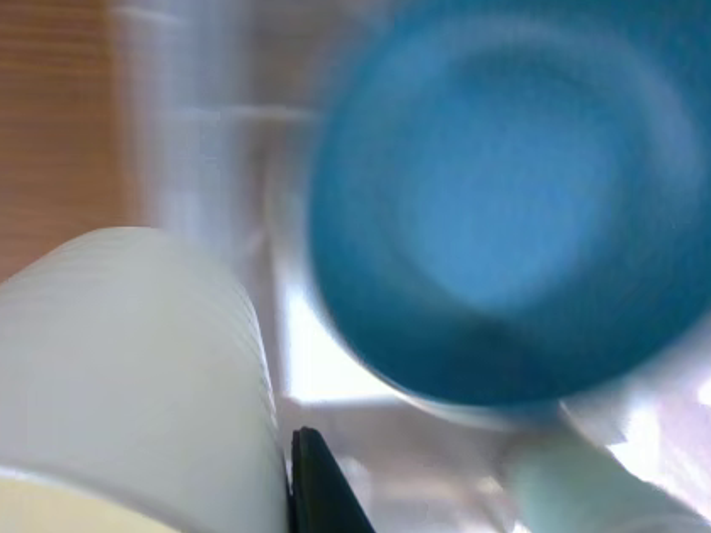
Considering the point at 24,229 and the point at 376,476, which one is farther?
the point at 376,476

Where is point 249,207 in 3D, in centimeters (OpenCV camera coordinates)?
(-5.9, -3.3, 30.2)

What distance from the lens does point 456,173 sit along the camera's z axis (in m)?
0.285

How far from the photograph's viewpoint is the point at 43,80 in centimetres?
27.6

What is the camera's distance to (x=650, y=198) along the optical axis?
27.7cm

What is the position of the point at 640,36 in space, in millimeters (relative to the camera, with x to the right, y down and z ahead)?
(119, -97, 246)

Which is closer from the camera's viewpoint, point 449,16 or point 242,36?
point 449,16

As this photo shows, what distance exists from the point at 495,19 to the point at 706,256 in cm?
14.1

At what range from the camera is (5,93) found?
0.903 ft

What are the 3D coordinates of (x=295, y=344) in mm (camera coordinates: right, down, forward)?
(-36, 45, 319)

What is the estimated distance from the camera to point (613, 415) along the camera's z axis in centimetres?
35.1

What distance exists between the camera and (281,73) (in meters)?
0.291

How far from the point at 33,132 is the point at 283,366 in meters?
0.192

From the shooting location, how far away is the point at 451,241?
11.63 inches

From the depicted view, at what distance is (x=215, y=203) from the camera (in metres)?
0.299

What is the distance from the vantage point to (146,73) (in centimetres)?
28.3

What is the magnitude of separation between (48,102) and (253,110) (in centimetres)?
11.2

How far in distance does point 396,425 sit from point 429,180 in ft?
0.487

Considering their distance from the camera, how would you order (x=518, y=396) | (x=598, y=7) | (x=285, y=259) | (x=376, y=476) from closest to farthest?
1. (x=598, y=7)
2. (x=518, y=396)
3. (x=285, y=259)
4. (x=376, y=476)

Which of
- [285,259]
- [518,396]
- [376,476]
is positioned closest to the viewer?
[518,396]

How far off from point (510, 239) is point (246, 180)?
0.144 metres

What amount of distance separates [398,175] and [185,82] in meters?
0.124

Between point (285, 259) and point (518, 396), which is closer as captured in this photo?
point (518, 396)
